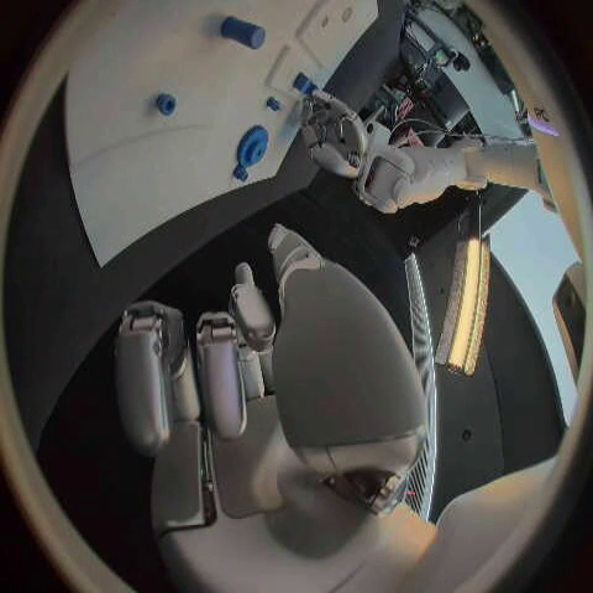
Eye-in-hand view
Of the point at (200, 140) and the point at (258, 147), the shallower in depth is the point at (200, 140).
The estimated depth of the point at (201, 210) from the camera is 0.256 metres.
The segment joining the point at (204, 176) and the point at (162, 173) has a length of 0.073 metres.
The actual distance between the point at (172, 188) and the point at (182, 180) is close to 0.015 metres.
The estimated depth of the point at (172, 188) from the camera is 0.161 metres.
The point at (162, 173) lies at roughly 0.133 metres from the camera.
